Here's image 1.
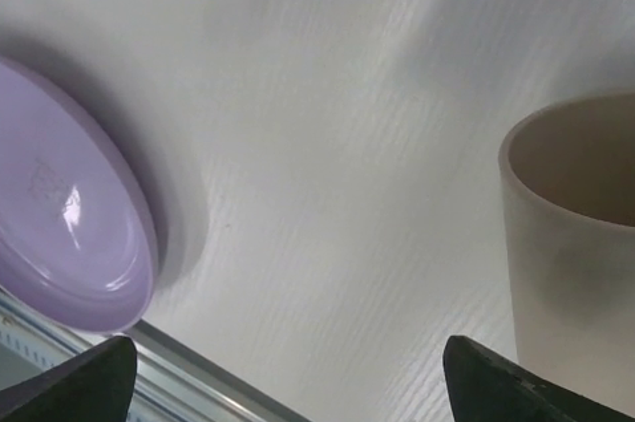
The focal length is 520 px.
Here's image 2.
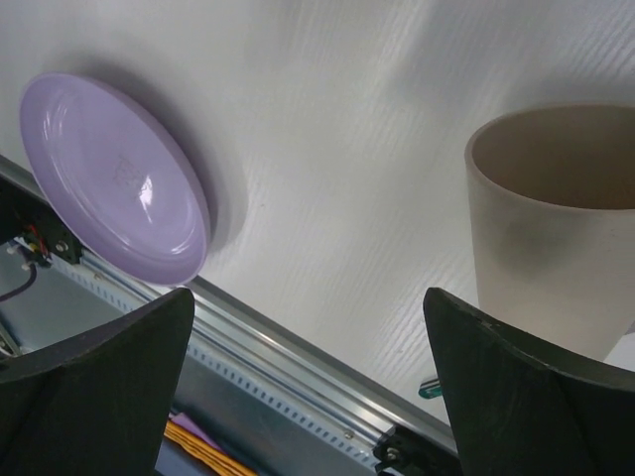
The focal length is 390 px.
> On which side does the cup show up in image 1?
right
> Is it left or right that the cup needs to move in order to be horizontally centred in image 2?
left
